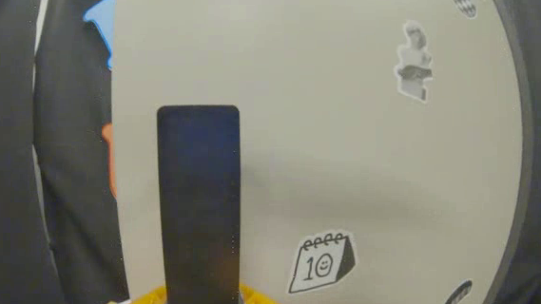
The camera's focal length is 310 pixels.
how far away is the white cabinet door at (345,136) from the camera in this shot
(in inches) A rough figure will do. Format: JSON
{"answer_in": 6}
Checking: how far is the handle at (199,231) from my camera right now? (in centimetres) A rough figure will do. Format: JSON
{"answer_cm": 11}
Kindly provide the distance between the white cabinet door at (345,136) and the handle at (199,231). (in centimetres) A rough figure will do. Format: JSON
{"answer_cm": 10}
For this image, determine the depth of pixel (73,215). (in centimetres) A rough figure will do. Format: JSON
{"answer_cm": 69}
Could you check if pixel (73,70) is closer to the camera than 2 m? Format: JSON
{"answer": true}
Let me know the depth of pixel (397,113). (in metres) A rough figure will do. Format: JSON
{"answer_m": 0.17}
